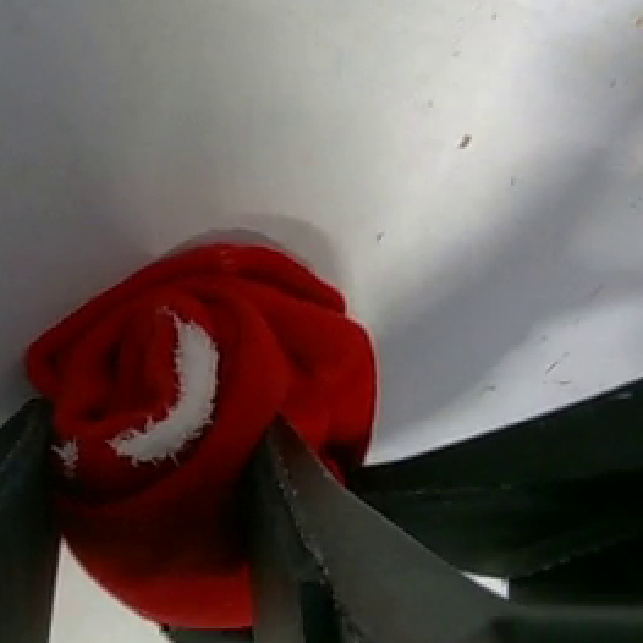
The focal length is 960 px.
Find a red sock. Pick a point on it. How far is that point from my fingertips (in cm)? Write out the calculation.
Where the fingertips would meet: at (156, 423), depth ~ 14.9 cm
Red sock: at (174, 370), depth ~ 13.2 cm
Ahead = object depth - fingertip depth = 13.2 - 14.9 = -1.7 cm
Right of the fingertips ~ 0.3 cm
Down from the fingertips ~ -0.9 cm
Total distance = sqrt(ahead**2 + right**2 + down**2) = sqrt((-1.7)**2 + 0.3**2 + (-0.9)**2) = 1.9 cm
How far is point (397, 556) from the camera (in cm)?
8.7
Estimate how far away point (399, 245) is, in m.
0.182
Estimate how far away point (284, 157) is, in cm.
14.7
